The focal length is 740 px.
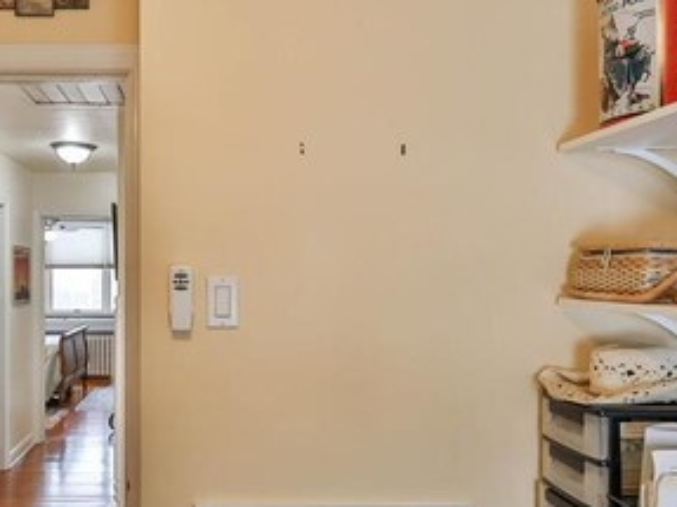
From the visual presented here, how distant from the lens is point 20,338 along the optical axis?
5401 millimetres

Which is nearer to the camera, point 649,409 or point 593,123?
point 649,409

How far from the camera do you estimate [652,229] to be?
1812 mm

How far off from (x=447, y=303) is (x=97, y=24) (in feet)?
3.76

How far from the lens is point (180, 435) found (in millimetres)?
1581

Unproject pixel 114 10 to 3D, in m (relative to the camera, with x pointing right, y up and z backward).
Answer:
(-0.60, 0.65, -1.93)

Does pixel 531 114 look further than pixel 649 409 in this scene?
Yes

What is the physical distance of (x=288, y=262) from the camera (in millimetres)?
1650

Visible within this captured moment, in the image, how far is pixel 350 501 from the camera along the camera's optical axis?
1.64m

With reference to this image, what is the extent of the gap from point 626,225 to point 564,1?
1.67 ft

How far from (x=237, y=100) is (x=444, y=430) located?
86cm

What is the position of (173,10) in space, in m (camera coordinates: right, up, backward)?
(-0.37, 0.53, -1.62)

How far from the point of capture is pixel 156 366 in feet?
5.19

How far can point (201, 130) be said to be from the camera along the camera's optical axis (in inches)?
63.9

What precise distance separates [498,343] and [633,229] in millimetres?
385

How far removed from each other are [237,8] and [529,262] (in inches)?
33.8

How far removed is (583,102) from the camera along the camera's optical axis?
1.79 meters

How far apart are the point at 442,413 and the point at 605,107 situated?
70 centimetres

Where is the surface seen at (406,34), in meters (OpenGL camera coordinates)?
(0.13, 0.48, -1.73)

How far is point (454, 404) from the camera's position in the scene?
1.70 meters
